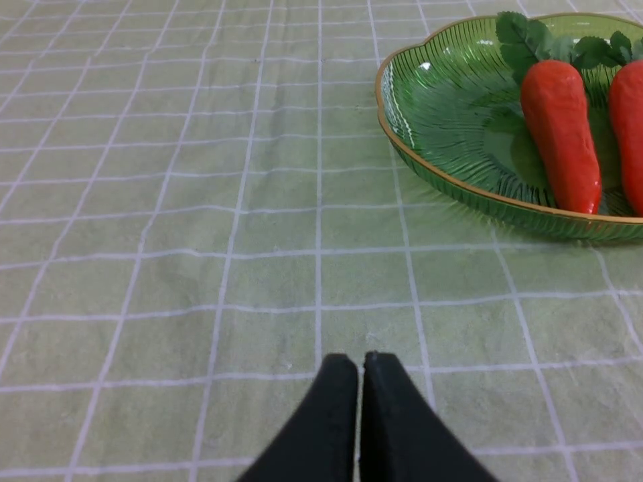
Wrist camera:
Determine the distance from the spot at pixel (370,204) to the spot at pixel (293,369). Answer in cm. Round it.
12 cm
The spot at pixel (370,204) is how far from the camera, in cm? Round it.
35 cm
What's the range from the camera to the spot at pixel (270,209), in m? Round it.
0.36 m
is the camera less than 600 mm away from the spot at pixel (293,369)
yes
